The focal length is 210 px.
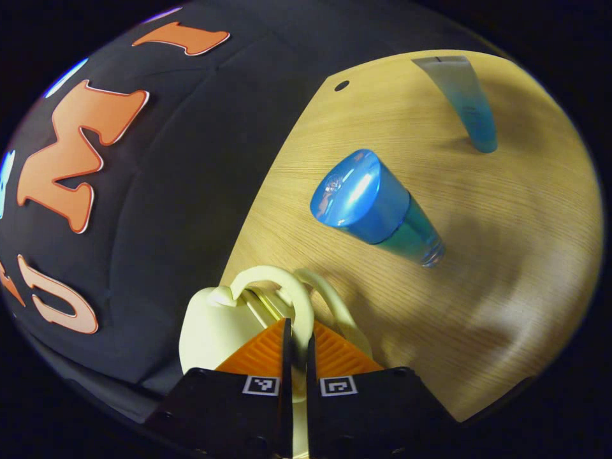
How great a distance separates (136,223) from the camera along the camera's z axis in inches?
13.98

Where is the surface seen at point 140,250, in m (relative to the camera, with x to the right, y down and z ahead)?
(-0.406, 0.055, 0.379)

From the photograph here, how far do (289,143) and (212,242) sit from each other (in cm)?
38.7

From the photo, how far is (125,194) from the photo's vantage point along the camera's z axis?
0.32 m

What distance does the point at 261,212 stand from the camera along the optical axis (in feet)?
1.72

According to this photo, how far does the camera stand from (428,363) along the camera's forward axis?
137 millimetres

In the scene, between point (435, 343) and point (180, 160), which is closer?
point (435, 343)

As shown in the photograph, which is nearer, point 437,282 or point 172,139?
point 437,282

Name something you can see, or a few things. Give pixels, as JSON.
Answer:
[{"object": "light wooden bench", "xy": [514, 255]}, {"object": "blue tube", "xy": [463, 99]}, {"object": "blue-capped bottle", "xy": [374, 207]}, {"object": "cream suitcase", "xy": [209, 325]}]

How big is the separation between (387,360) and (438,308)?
0.288ft

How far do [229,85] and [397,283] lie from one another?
599 millimetres

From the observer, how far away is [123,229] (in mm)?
333

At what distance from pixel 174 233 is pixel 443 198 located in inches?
21.51

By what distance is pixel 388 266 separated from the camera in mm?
225

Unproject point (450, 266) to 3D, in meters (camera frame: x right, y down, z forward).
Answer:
(0.149, 0.041, 0.169)

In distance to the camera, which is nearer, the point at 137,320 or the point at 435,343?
the point at 435,343

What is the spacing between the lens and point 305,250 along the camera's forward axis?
1.158ft

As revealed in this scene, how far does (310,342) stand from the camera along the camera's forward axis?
10.6 cm
